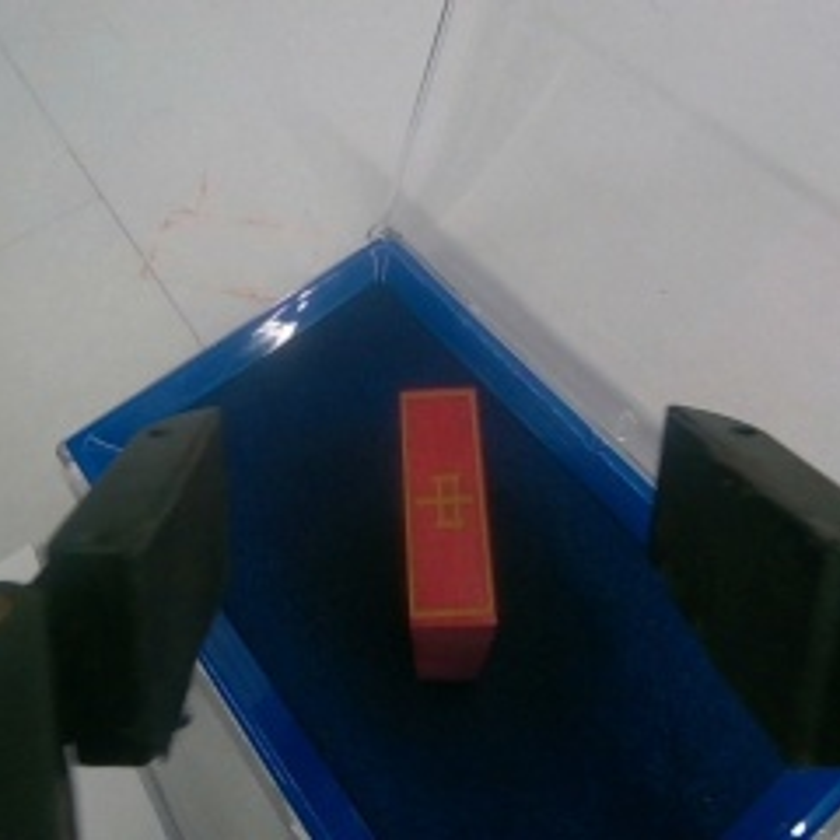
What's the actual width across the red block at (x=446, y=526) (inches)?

0.4 in

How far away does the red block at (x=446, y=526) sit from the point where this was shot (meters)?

0.091 m

